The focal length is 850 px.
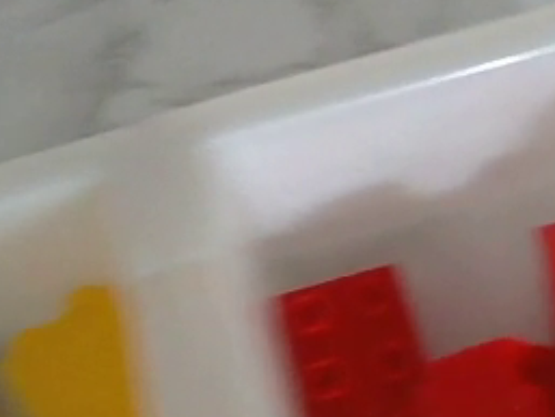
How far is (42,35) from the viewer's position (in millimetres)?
277

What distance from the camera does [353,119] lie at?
0.164 m

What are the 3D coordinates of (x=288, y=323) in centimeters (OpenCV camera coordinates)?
(0.3, 2.8, 20.6)

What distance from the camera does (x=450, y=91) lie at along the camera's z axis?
0.537ft

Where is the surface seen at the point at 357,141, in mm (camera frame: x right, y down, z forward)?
(16, -14, 172)

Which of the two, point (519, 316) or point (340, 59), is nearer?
point (519, 316)

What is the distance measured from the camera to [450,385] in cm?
17.7

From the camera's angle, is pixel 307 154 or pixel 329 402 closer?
pixel 307 154

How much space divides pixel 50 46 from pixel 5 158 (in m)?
0.040

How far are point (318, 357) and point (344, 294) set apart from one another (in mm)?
16

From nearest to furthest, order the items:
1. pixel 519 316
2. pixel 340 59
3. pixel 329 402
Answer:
1. pixel 329 402
2. pixel 519 316
3. pixel 340 59

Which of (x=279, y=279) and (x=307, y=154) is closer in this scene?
(x=307, y=154)

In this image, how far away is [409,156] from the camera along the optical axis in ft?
0.613

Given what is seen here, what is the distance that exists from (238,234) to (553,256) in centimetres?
7.9

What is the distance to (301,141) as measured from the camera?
0.166m

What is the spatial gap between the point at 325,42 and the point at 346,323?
0.319 ft

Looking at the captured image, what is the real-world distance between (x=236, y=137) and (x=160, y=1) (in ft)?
0.418

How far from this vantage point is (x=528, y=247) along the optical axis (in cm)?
22.6

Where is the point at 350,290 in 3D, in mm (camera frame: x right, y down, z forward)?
(18, 20, 206)

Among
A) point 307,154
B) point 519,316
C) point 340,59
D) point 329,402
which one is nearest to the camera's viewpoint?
point 307,154

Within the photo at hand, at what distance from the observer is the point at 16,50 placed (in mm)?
277

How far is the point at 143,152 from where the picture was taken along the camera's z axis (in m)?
0.166
